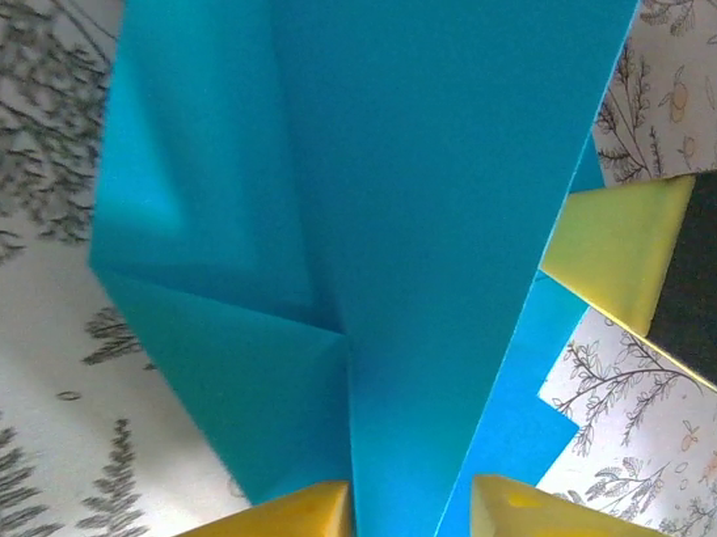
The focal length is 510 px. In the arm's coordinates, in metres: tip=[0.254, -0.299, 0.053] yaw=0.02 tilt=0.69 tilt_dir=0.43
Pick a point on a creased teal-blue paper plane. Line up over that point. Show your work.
Creased teal-blue paper plane: pixel (254, 199)
Where the gripper would land: (339, 450)
Error right in the image ≈ -0.013 m
Error up in the image ≈ 0.055 m
Image right, in the arm's axes = (cos(yaw), sin(yaw)) = (cos(0.02), sin(0.02)) = (1.000, 0.020)
Image up, in the arm's axes = (-sin(yaw), cos(yaw)) = (-0.020, 1.000)
Move = error right × image right + error up × image up = -0.013 × (1.000, 0.020) + 0.055 × (-0.020, 1.000) = (-0.014, 0.055) m
Target = tip + move = (0.254, -0.299) + (-0.014, 0.055) = (0.240, -0.244) m
Distance to move = √((-0.014)² + 0.055²) = 0.057 m
Lined up to begin with (within 0.02 m)? 0.057 ≥ 0.02, so no
